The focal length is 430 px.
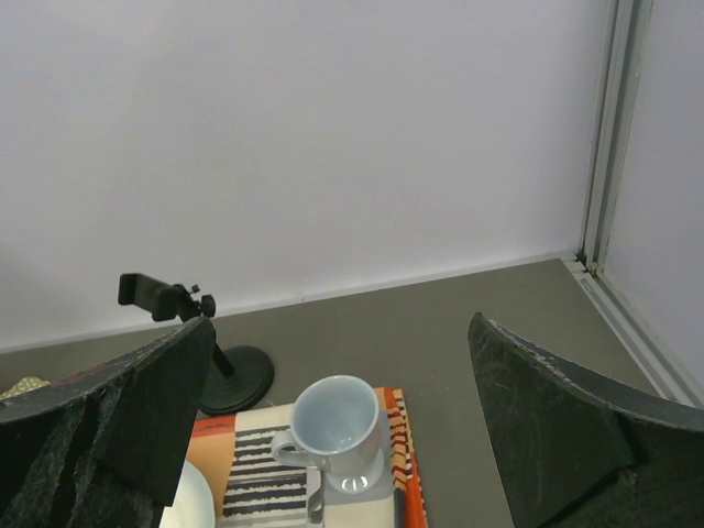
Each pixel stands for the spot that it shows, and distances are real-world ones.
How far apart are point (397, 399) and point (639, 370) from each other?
276mm

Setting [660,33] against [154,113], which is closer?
[660,33]

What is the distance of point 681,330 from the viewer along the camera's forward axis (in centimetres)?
51.3

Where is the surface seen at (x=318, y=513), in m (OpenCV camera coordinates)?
(-0.033, 0.244, 0.424)

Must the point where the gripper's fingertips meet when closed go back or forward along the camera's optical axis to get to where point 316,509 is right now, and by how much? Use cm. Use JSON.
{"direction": "forward", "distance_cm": 27.8}

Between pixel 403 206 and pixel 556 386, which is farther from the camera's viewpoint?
pixel 403 206

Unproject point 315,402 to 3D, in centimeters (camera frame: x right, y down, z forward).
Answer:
(-3.7, 13.6, 43.5)

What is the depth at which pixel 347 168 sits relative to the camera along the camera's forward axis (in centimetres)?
61.4

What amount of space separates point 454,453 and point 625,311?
0.348m

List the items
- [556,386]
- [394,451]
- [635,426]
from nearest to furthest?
[635,426] → [556,386] → [394,451]

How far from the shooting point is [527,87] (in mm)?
558

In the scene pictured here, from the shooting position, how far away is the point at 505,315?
0.596 m

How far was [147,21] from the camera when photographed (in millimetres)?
507

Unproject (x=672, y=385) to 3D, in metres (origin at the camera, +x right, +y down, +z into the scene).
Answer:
(0.363, 0.134, 0.482)

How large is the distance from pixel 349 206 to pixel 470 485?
399 millimetres

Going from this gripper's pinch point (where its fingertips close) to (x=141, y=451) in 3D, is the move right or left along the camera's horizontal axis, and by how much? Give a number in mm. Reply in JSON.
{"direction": "left", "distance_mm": 44}

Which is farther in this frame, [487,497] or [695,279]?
[695,279]

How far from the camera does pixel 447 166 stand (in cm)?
61.5

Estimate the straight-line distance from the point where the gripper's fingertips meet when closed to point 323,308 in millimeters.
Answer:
538

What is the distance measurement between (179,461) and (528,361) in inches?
3.86

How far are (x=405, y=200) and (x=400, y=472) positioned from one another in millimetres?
373

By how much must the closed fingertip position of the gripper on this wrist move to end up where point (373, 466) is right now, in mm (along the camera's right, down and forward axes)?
(25, 181, 285)

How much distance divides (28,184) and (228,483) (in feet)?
1.675

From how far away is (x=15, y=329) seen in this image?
2.521 feet

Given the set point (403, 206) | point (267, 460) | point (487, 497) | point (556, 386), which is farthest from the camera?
point (403, 206)

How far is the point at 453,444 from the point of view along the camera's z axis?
1.501 ft

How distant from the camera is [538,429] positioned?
97mm
